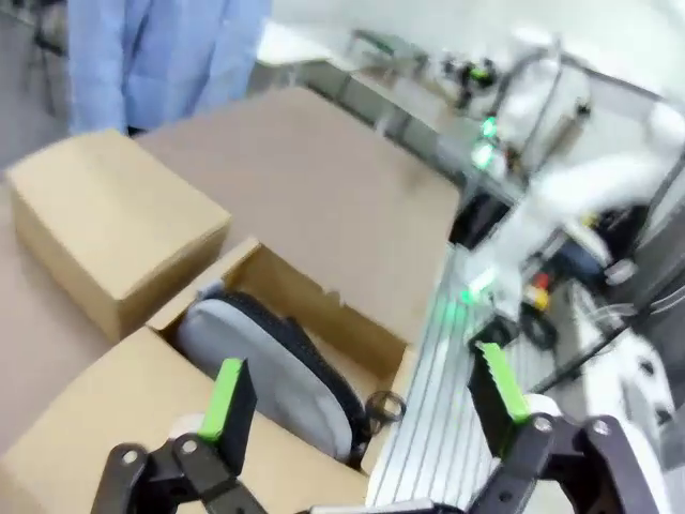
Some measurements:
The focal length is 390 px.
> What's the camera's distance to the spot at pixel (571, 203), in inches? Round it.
31
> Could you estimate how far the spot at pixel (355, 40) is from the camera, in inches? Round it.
76
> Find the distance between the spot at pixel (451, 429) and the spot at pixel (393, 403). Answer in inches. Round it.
14
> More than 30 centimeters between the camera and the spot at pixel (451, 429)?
Yes
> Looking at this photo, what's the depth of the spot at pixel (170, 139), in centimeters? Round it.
64
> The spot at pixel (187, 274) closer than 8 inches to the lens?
No
